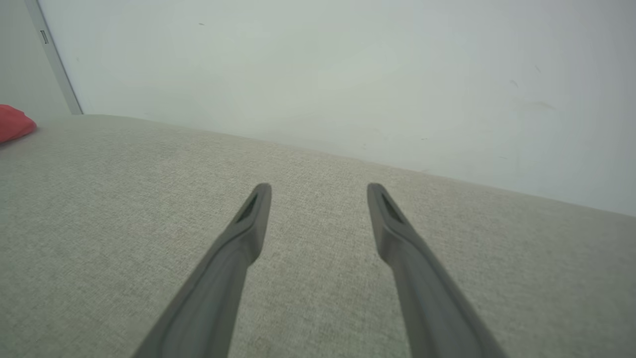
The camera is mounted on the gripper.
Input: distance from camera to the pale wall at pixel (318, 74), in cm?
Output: 48.0 cm
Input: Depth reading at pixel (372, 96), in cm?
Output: 46.2 cm
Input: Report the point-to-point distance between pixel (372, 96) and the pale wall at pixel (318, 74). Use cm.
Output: 11.7 cm
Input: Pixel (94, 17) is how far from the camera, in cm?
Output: 60.9 cm
